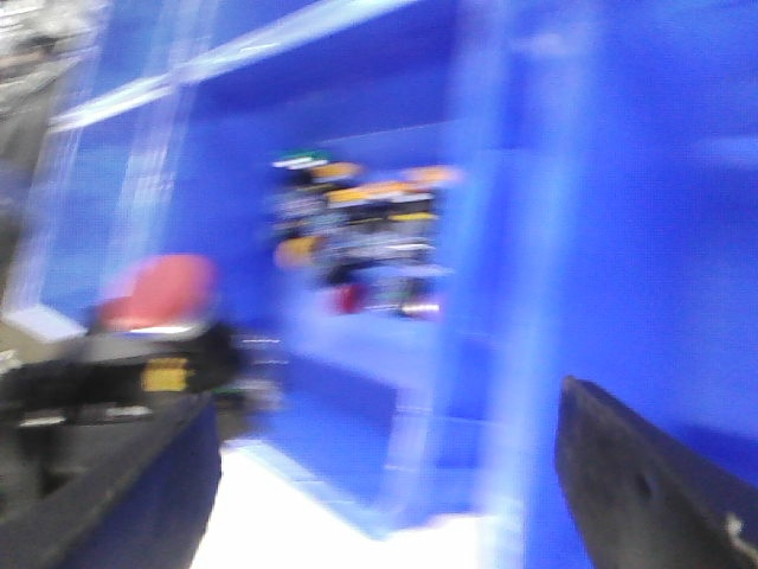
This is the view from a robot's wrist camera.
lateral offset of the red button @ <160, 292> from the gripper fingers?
8.5 centimetres to the left

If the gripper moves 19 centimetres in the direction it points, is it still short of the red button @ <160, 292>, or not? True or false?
False

